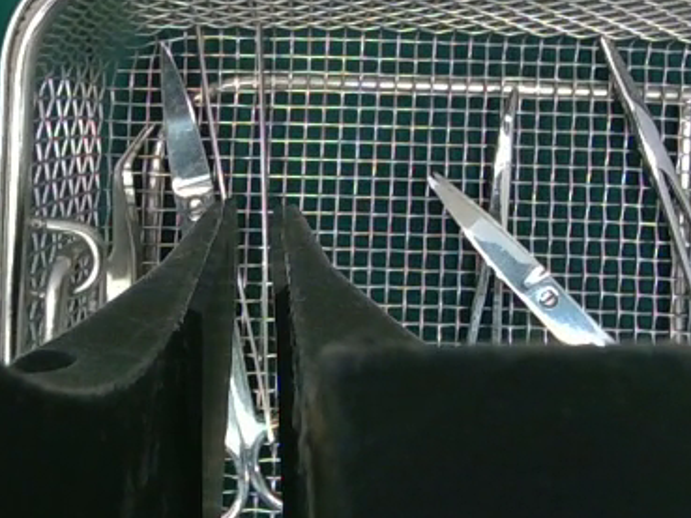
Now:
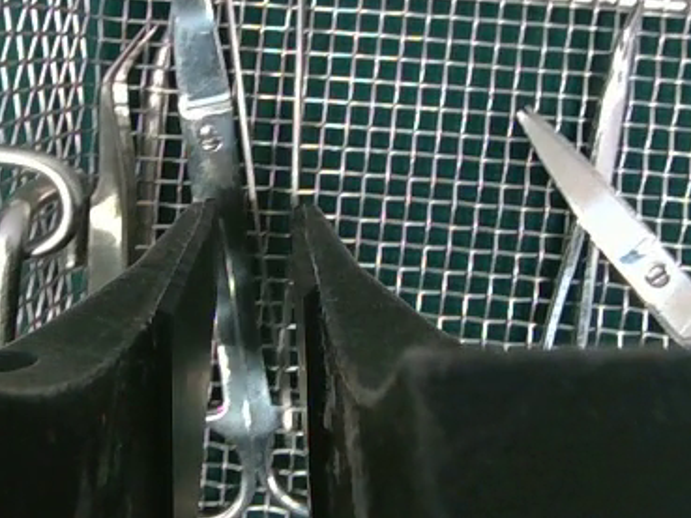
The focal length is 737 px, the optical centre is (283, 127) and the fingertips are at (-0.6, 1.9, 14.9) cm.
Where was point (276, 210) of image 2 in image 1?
[251, 264]
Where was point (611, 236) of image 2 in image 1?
[511, 270]
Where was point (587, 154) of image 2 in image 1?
[486, 207]
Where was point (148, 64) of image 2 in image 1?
[148, 154]
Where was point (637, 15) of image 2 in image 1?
[515, 100]
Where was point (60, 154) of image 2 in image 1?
[86, 225]
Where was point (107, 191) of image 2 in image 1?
[120, 254]
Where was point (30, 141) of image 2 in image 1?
[64, 216]
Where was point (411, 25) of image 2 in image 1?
[346, 115]
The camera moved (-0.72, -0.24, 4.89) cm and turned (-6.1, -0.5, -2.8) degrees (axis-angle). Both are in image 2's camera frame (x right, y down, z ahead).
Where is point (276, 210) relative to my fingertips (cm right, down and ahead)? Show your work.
Match in image 1: (251, 264)
Lens distortion: small
Corrected for the turn = (251, 264) rotated by (6.1, 0.5, 2.8) degrees = (253, 183)
Parallax in y = 183 - 210 = -27 px
Pixels from centre = 183 - 127 = 56 px
Depth = (focal length * move down - pixels from centre * move ahead) / parallax = (737 * (-0.24) - 56 * 4.89) / (-27) = (-176.88 - 273.84) / (-27) = -450.72 / (-27) = 16.7 cm
Right of the camera = (x - centre x) * depth / focal length = (276 - 283) * 16.7 / 737 = -0.2 cm
Down from the camera = (y - centre y) * depth / focal length = (210 - 127) * 16.7 / 737 = 1.9 cm
From the fingertips = (right, down, depth) - fingertips = (-0.2, 1.9, 16.7) - (-0.6, 1.9, 14.9) = (0.4, 0.0, 1.8) cm
Would the fingertips close on that exact spot? maybe
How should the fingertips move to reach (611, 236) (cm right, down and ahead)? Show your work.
Match in image 1: (511, 270)
Lens distortion: small
Corrected for the turn = (511, 270) rotated by (6.1, 0.5, 2.8) degrees = (509, 201)
Parallax in x = 509 - 611 = -102 px
Pixels from centre = 509 - 283 = 226 px
Depth = (focal length * move right - pixels from centre * move ahead) / parallax = (737 * (-0.72) - 226 * 4.89) / (-102) = (-530.64 - 1105.14) / (-102) = -1635.78 / (-102) = 16.0 cm
Right of the camera = (x - centre x) * depth / focal length = (611 - 283) * 16.0 / 737 = 7.1 cm
Down from the camera = (y - centre y) * depth / focal length = (236 - 127) * 16.0 / 737 = 2.4 cm
From the fingertips = (right, down, depth) - fingertips = (7.1, 2.4, 16.0) - (-0.6, 1.9, 14.9) = (7.7, 0.5, 1.1) cm
Would the fingertips close on that exact spot? no
